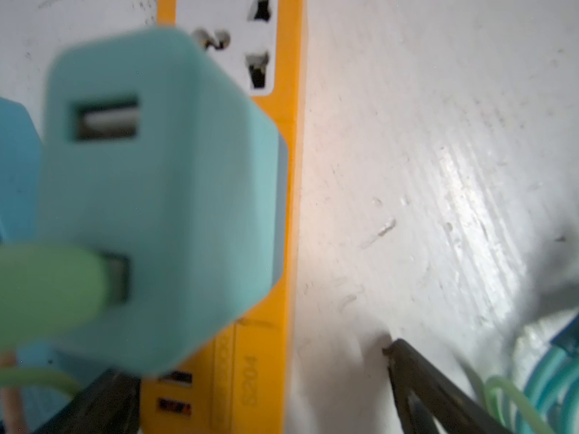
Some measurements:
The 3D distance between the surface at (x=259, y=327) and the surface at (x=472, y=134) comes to 10.2cm.
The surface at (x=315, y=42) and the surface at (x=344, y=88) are 2.3cm apart.
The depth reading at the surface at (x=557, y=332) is 9.7cm.
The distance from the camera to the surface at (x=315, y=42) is 10.2cm.
